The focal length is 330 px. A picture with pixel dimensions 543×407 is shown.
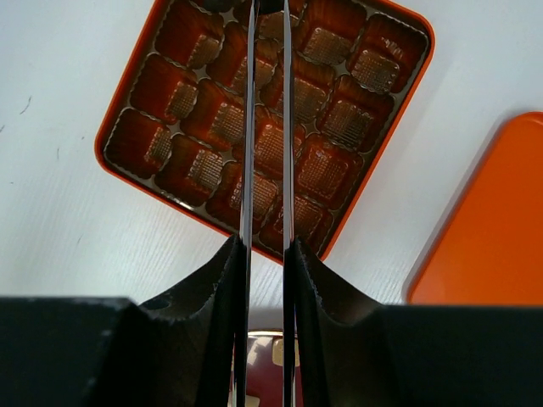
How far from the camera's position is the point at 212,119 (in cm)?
27.3

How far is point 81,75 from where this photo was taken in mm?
294

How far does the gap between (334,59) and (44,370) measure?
264 mm

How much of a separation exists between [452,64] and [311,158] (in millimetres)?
131

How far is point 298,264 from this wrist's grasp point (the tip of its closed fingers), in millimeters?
43

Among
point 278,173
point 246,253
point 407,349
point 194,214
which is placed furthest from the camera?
point 278,173

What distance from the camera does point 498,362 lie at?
31 mm

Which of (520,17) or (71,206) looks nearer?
(520,17)

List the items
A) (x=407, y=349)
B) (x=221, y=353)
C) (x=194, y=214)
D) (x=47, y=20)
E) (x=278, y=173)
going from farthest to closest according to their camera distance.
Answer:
(x=47, y=20) → (x=278, y=173) → (x=194, y=214) → (x=221, y=353) → (x=407, y=349)

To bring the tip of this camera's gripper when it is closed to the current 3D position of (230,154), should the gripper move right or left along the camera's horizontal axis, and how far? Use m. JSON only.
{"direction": "left", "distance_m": 0.032}

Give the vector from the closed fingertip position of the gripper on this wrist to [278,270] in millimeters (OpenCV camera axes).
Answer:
(8, 39, 133)

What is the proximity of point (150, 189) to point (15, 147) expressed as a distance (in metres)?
0.174

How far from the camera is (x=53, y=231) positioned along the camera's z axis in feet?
1.005

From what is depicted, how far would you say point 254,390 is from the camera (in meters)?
0.286

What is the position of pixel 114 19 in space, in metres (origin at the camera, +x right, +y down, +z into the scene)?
(-0.138, -0.161, 0.288)

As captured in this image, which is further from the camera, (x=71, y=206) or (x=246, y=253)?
(x=71, y=206)

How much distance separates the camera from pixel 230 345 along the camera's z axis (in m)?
0.080

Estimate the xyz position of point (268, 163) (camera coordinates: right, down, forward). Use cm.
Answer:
(-0.3, -3.2, 27.0)

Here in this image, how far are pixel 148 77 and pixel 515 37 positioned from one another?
10.94 inches

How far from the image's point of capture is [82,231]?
0.303 meters

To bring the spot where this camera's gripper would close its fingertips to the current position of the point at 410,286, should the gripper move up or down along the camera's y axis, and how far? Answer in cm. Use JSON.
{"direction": "down", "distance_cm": 5.0}

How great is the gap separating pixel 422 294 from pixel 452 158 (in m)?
0.111

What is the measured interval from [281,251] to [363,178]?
0.075 meters

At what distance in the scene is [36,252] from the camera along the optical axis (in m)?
0.309

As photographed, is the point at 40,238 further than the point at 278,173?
Yes

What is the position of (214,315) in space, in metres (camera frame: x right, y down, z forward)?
(-0.012, 0.022, 0.066)

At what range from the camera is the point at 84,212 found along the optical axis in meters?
0.301
